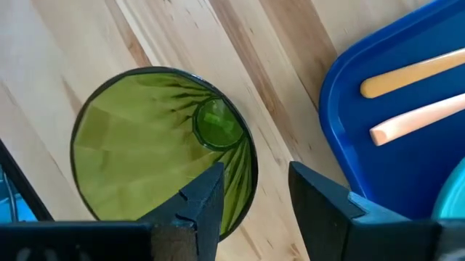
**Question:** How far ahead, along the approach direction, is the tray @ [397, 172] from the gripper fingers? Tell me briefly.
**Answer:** 4.7 inches along the approach axis.

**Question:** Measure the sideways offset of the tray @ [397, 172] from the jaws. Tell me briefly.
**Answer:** Probably 6.2 inches right.

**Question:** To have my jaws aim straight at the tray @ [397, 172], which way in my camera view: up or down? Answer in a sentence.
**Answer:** Camera frame says down.

